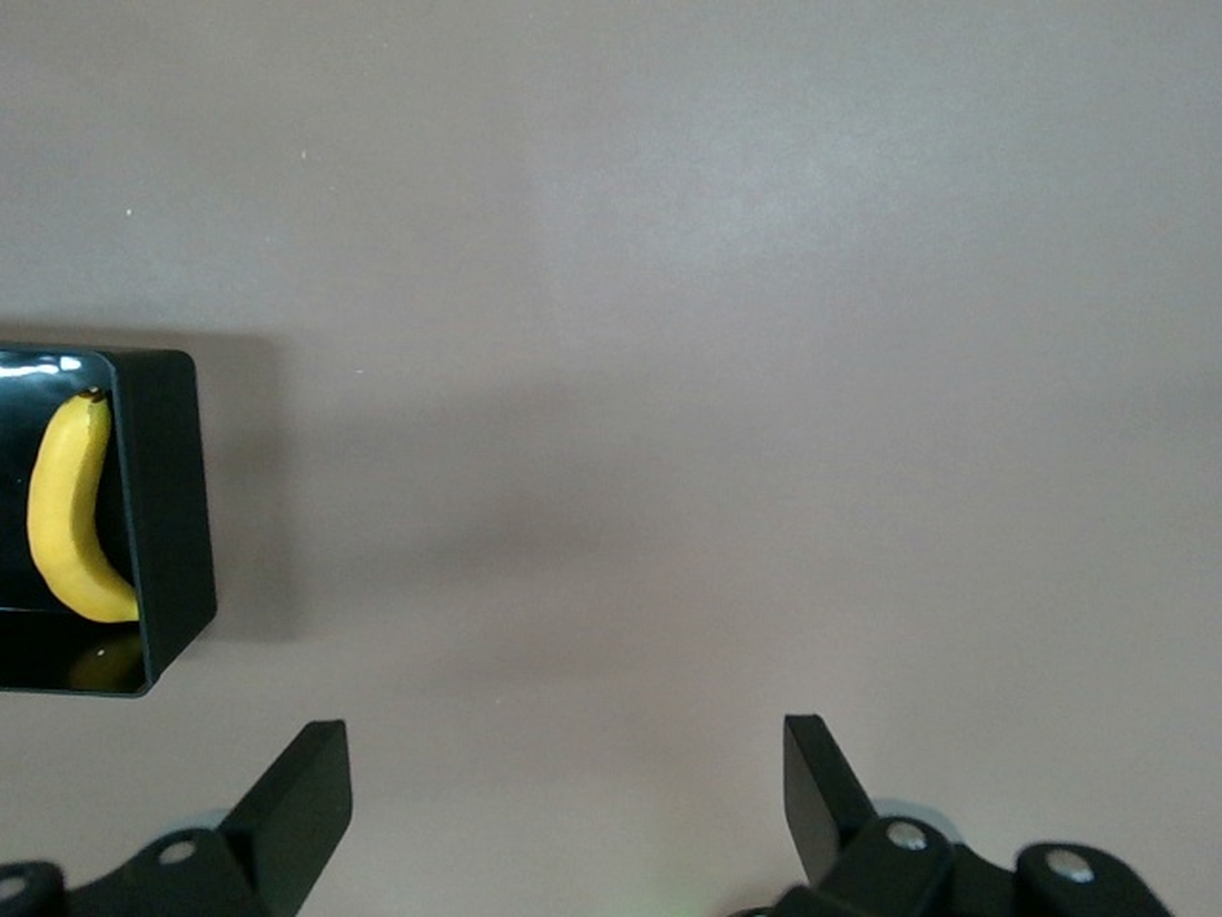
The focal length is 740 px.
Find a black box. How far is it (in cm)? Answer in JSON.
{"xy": [149, 491], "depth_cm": 49.6}
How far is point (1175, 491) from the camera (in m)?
0.55
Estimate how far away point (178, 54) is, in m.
0.50
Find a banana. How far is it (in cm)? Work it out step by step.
Pixel: (62, 526)
Edge pixels: (59, 407), (89, 620)
Span in the image = sqrt((89 - 59)**2 + (620 - 407)**2) = 215 px
Actual span ~ 16.0 cm
Distance from the camera = focal length * actual span / span in the image = 740 * 16.0 / 215 = 55.1 cm
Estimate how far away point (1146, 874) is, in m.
0.63
